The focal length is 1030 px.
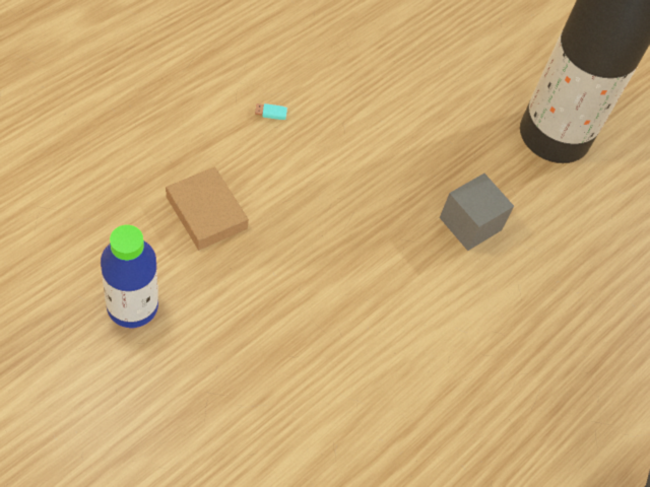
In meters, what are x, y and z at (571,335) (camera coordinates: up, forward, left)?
(-0.097, 1.095, -0.261)

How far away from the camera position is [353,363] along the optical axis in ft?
3.437

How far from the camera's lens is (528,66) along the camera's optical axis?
4.207 ft

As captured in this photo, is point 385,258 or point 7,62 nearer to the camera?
point 385,258

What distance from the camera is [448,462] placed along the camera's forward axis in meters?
1.006

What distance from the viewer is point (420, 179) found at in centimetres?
117.5

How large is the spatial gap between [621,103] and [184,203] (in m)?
0.556

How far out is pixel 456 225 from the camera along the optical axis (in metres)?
1.127

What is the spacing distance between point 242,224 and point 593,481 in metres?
0.442

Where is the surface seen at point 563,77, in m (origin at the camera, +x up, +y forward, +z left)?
(0.178, 1.106, -0.255)

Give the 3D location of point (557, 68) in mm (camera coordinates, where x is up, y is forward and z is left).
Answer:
(188, 1110, -249)

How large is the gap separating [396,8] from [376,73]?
0.369ft

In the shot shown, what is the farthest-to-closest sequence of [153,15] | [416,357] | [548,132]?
[153,15]
[548,132]
[416,357]

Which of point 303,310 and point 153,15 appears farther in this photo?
point 153,15

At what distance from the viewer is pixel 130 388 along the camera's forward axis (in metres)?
1.006

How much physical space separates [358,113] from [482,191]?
19.1 cm

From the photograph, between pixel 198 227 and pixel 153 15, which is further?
pixel 153 15

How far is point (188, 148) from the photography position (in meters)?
1.158

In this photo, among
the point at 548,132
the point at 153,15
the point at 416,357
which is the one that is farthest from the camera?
the point at 153,15

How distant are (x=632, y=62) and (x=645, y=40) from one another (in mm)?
34

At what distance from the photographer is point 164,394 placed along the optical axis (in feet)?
3.303

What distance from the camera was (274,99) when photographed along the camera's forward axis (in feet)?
3.963

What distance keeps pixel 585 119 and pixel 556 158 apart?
0.256ft
